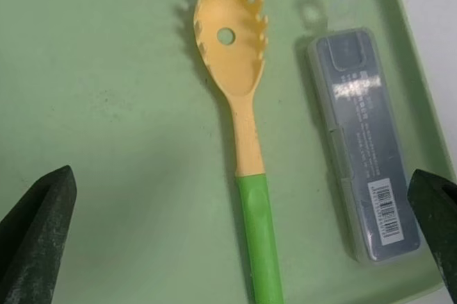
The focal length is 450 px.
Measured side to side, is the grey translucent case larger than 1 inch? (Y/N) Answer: Y
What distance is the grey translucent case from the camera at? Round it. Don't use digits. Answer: nine inches
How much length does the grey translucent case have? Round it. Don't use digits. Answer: five inches
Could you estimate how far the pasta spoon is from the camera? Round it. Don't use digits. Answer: nine inches
